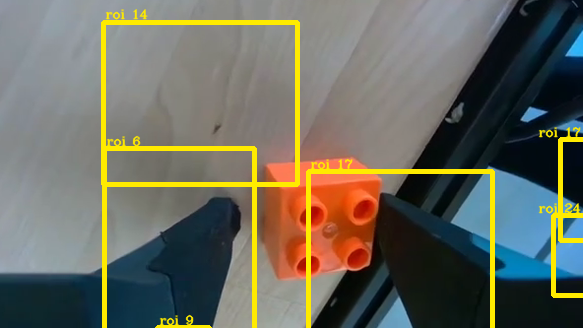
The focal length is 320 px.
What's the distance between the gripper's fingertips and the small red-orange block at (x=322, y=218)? 24 mm
